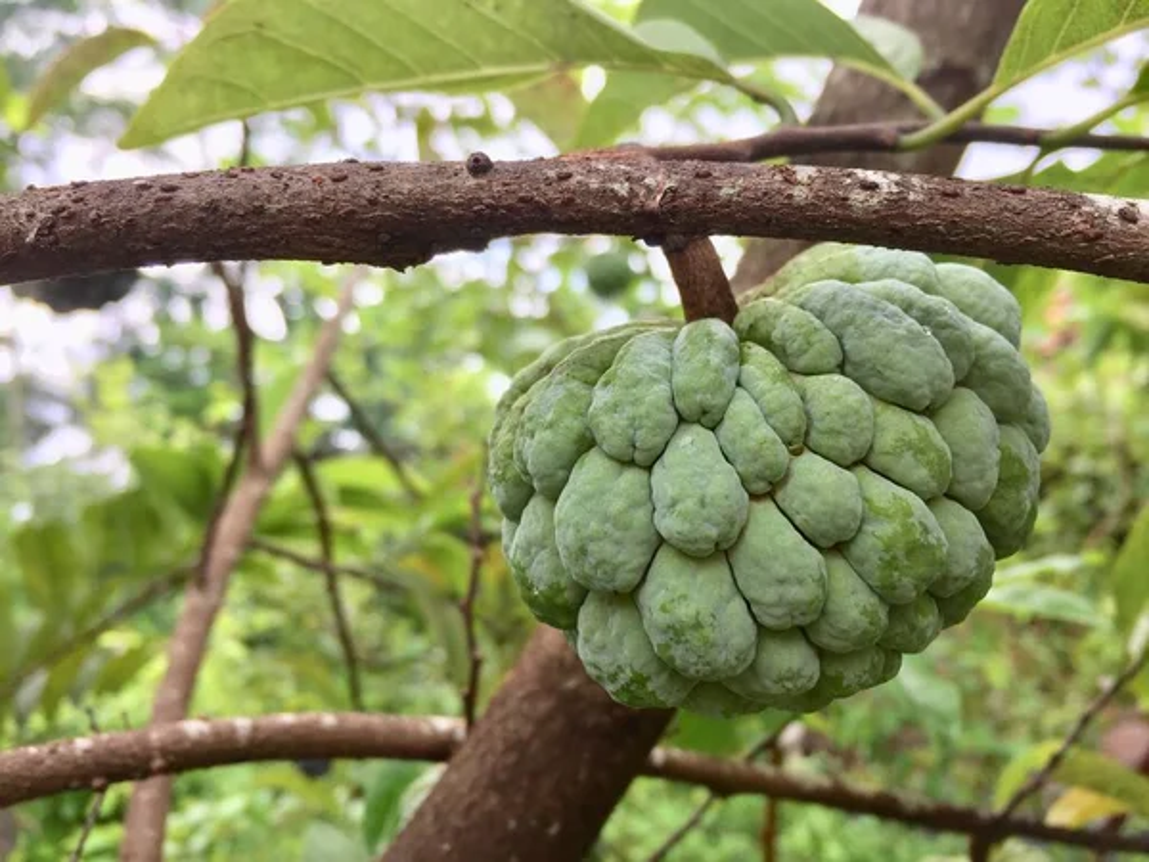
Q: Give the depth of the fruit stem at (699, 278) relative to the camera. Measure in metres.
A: The fruit stem at (699, 278) sits about 0.267 metres away.
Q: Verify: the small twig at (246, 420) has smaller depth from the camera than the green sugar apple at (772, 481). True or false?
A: false
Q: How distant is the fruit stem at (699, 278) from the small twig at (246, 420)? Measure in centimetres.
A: 21.3 centimetres or so.
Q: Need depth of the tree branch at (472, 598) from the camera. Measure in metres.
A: The tree branch at (472, 598) sits about 0.341 metres away.
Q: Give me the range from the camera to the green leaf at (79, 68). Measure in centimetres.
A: Looks like 44.1 centimetres.
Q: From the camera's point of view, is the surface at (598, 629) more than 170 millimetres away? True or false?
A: true
